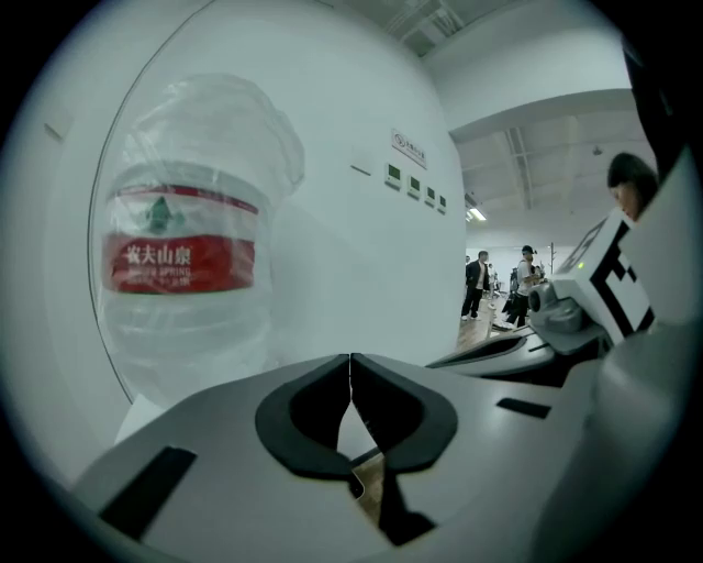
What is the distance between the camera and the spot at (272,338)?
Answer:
approximately 14.5in
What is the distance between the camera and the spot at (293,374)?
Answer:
approximately 3.1in
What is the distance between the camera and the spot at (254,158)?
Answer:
approximately 5.5in
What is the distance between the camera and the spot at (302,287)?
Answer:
approximately 15.9in
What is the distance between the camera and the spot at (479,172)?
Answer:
approximately 100.5in
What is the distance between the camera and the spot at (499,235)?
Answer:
approximately 147.6in
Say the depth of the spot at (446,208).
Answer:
approximately 30.8in
